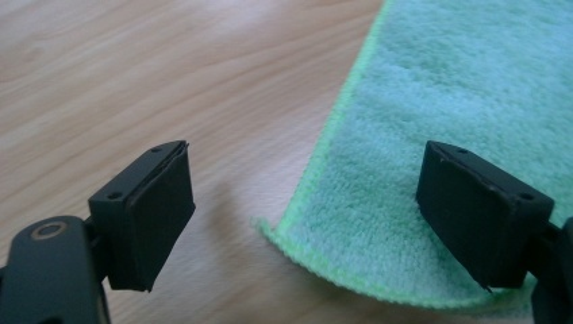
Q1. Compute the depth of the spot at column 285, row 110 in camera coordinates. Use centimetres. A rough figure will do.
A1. Approximately 12 centimetres

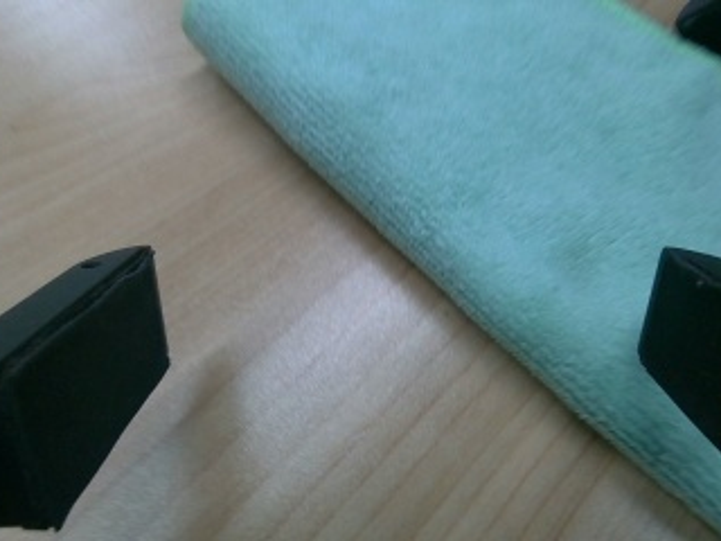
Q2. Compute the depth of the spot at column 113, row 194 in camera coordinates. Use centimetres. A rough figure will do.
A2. Approximately 14 centimetres

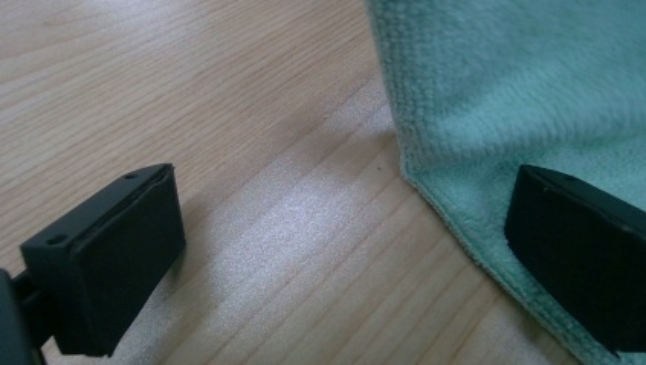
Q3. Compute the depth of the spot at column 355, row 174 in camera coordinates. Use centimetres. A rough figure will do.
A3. Approximately 10 centimetres

